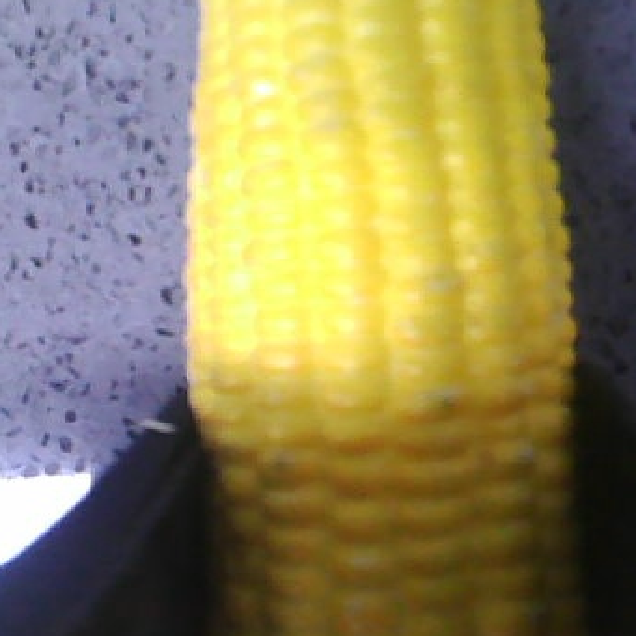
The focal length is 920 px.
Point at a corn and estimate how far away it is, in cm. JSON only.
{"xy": [375, 247], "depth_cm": 9.4}
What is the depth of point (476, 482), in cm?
9.3
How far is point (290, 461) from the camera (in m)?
0.094
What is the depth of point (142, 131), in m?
0.143
